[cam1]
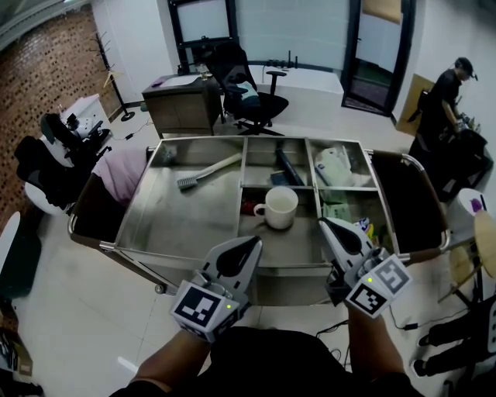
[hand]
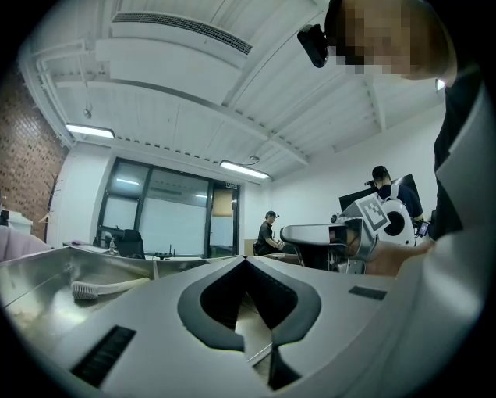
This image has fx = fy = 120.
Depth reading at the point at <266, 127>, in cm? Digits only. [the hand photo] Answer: 196
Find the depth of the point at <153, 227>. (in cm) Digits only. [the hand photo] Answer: 217
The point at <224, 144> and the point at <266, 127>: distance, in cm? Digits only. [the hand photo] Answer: 95
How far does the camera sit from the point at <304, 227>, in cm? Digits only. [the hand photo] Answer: 17
